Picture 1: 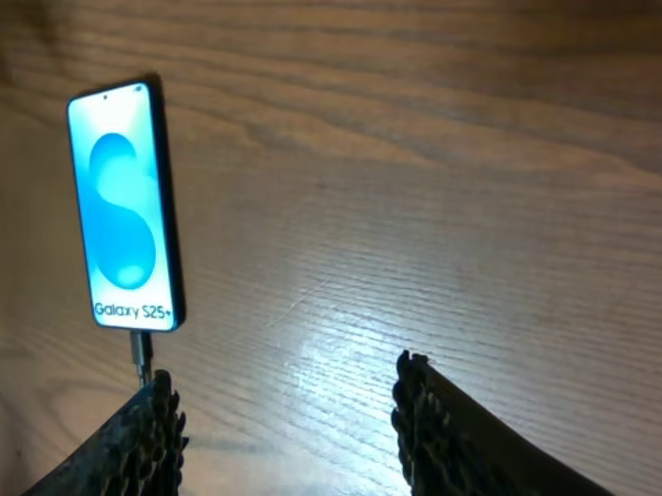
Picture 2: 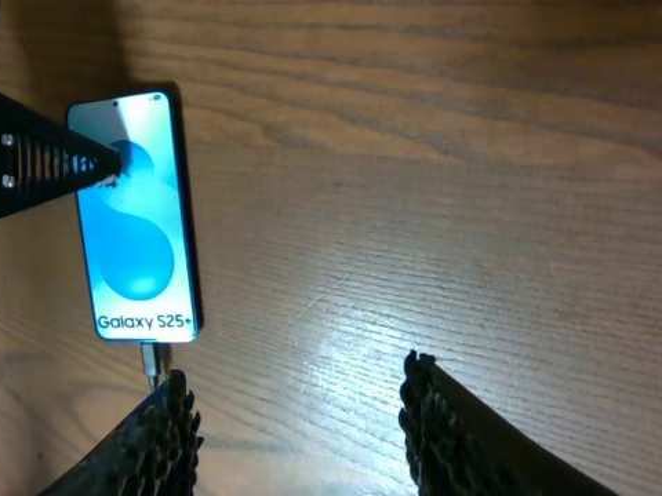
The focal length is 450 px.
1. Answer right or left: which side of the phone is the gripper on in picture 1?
right
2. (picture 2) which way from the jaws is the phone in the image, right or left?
left
